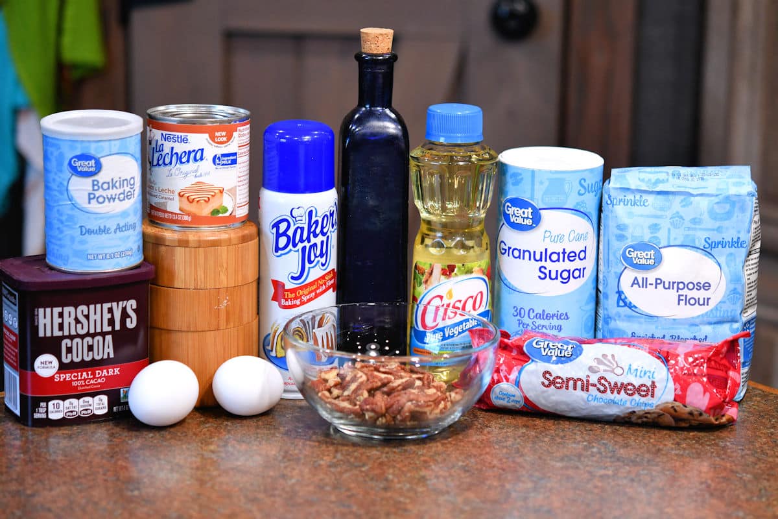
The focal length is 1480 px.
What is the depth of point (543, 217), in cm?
105.0
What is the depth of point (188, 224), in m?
1.03
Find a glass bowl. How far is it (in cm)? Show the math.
Position in the image: (384, 368)
Endpoints: (287, 360), (489, 377)
Size in pixels = √((489 − 287)² + (377 − 360)²) = 203 px
Real size ≈ 13.8 cm
Distance = focal length × real size / size in pixels = 1480 × 13.8 / 203 = 100.6 cm
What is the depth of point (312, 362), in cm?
100.8
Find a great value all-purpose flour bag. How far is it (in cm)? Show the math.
Position in the image: (680, 257)
Endpoints: (670, 168), (738, 399)
Size in pixels = √((738 − 670)² + (399 − 168)²) = 241 px
Real size ≈ 17.2 cm
Distance = focal length × real size / size in pixels = 1480 × 17.2 / 241 = 105.6 cm
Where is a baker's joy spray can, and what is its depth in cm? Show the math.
Position in the image: (296, 234)
Endpoints: (284, 398), (303, 122)
Size in pixels = √((303 − 284)² + (398 − 122)²) = 277 px
Real size ≈ 19.7 cm
Distance = focal length × real size / size in pixels = 1480 × 19.7 / 277 = 105.3 cm
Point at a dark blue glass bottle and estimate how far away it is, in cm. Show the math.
Position in the image: (374, 190)
Endpoints: (372, 300), (377, 54)
Size in pixels = √((377 − 372)² + (300 − 54)²) = 246 px
Real size ≈ 18.0 cm
Distance = focal length × real size / size in pixels = 1480 × 18.0 / 246 = 108.3 cm
